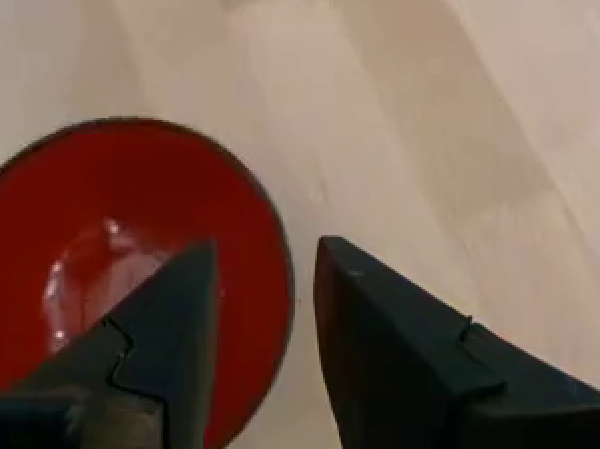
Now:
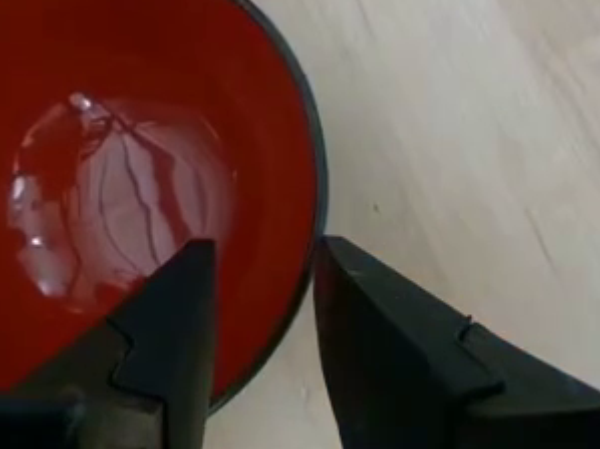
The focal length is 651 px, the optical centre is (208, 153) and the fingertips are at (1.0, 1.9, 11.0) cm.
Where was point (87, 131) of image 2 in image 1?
[112, 250]
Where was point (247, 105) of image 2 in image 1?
[241, 243]
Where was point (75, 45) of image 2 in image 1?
[114, 192]
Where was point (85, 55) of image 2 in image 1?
[120, 200]
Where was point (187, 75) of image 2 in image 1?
[197, 220]
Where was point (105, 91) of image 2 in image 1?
[130, 226]
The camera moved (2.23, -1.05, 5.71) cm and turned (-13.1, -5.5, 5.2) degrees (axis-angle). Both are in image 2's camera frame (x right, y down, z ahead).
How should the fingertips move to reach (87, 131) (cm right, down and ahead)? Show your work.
Match in image 1: (112, 250)
Lens distortion: small
Corrected for the turn = (112, 250) rotated by (13.1, 5.5, -5.2) degrees = (178, 106)
Disparity in x = 178 - 87 = 91 px
Pixels from centre = 178 - 208 = -30 px
Depth = (focal length · move right - pixels from centre · move ahead) / disparity = (651 · 2.23 - (-30) · 5.71) / 91 = (1451.73 - (-171.3)) / 91 = 1623.03 / 91 = 17.8 cm
Right of the camera = (x - centre x) · depth / focal length = (87 - 208) · 17.8 / 651 = -3.3 cm
Down from the camera = (y - centre y) · depth / focal length = (131 - 153) · 17.8 / 651 = -0.6 cm
From the fingertips = (right, down, depth) - fingertips = (-3.3, -0.6, 17.8) - (1.0, 1.9, 11.0) = (-4.3, -2.5, 6.8) cm
Between the fingers? no
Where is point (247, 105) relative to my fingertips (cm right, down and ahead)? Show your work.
Match in image 1: (241, 243)
Lens distortion: small
Corrected for the turn = (241, 243) rotated by (13.1, 5.5, -5.2) degrees = (305, 87)
Disparity in x = 305 - 247 = 58 px
Pixels from centre = 305 - 208 = 97 px
Depth = (focal length · move right - pixels from centre · move ahead) / disparity = (651 · 2.23 - 97 · 5.71) / 58 = (1451.73 - 553.87) / 58 = 897.86 / 58 = 15.5 cm
Right of the camera = (x - centre x) · depth / focal length = (247 - 208) · 15.5 / 651 = 0.9 cm
Down from the camera = (y - centre y) · depth / focal length = (105 - 153) · 15.5 / 651 = -1.1 cm
From the fingertips = (right, down, depth) - fingertips = (0.9, -1.1, 15.5) - (1.0, 1.9, 11.0) = (-0.1, -3.0, 4.5) cm
Between the fingers? no
